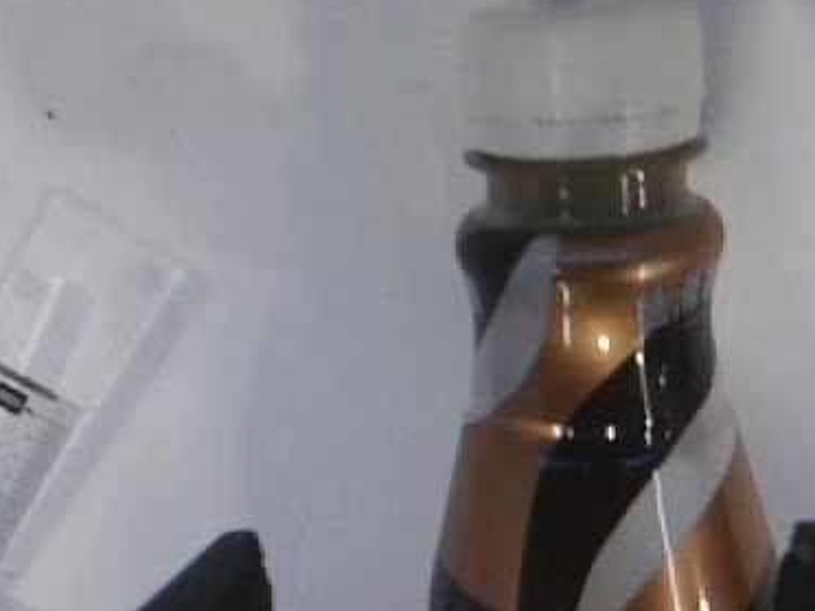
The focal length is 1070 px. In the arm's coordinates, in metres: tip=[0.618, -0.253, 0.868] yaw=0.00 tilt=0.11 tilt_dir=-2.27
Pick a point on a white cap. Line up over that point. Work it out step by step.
White cap: pixel (588, 79)
Going straight down, the gripper lands at: (525, 429)
Gap right in the image ≈ 0.007 m
Gap up in the image ≈ 0.044 m
Image right, in the arm's axes = (cos(yaw), sin(yaw)) = (cos(0.00), sin(0.00)) = (1.000, 0.000)
Image up, in the arm's axes = (-sin(yaw), cos(yaw)) = (0.000, 1.000)
Move = gap right * image right + gap up * image up = 0.007 * (1.000, 0.000) + 0.044 * (0.000, 1.000) = (0.007, 0.044) m
Goal = tip + move = (0.618, -0.253) + (0.007, 0.044) = (0.625, -0.209) m
Length of the move = sqrt(0.007^2 + 0.044^2) = 0.045 m
Lined up already (within 0.02 m)? 0.045 >= 0.02, so no
